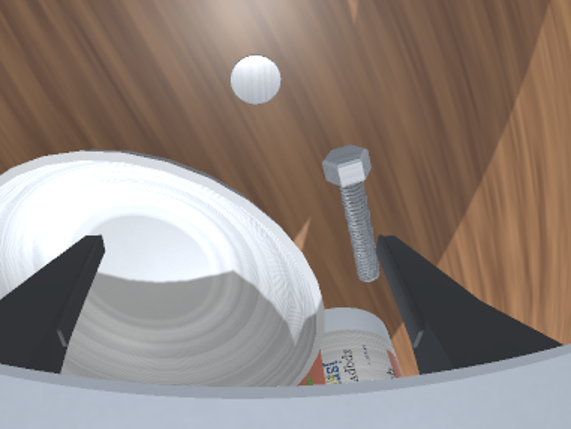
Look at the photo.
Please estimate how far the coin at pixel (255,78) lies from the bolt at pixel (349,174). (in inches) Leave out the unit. 1.9
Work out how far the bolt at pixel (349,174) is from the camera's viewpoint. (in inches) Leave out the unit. 5.9
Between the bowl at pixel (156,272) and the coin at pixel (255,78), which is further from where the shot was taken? bowl
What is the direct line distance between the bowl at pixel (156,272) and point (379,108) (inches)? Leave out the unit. 4.6
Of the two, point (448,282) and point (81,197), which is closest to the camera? point (448,282)
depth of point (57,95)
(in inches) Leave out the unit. 5.4
